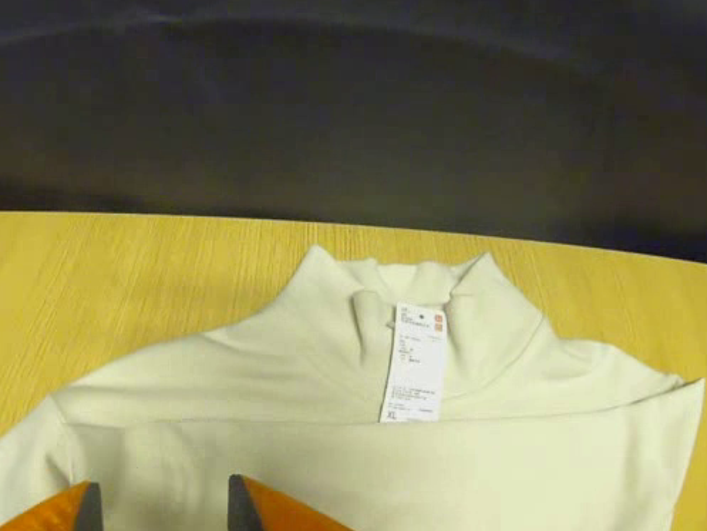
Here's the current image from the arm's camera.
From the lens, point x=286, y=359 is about 290 mm away.
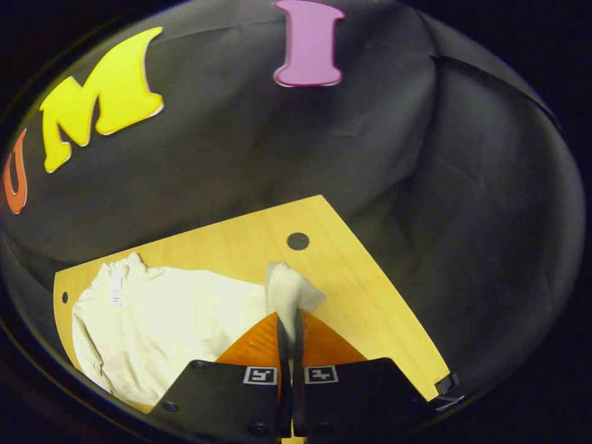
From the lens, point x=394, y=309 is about 347 mm away.
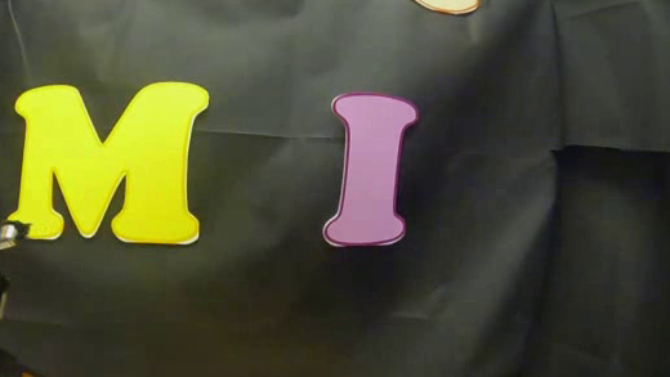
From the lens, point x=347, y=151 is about 741 mm away.
